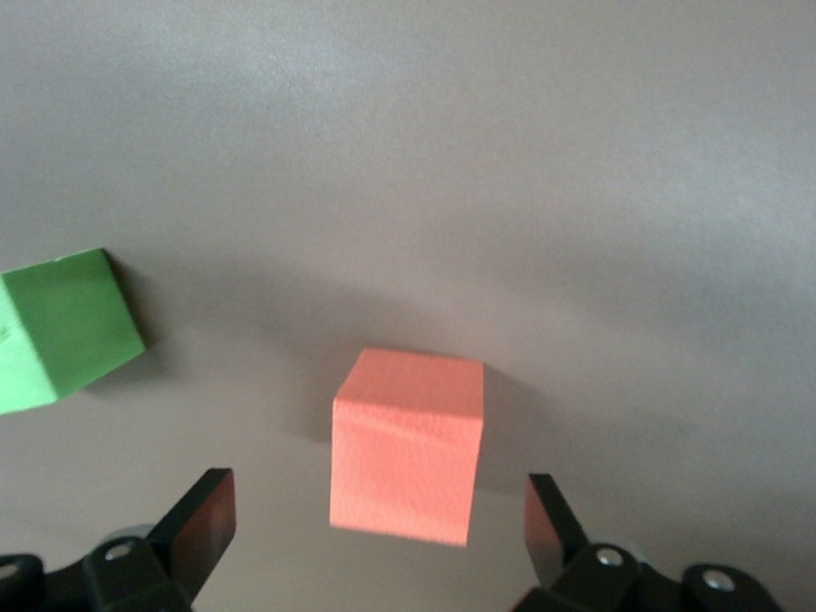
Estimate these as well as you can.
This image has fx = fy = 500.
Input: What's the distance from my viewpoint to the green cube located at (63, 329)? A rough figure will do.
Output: 22 cm
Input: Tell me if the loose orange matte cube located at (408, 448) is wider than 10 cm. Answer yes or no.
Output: no
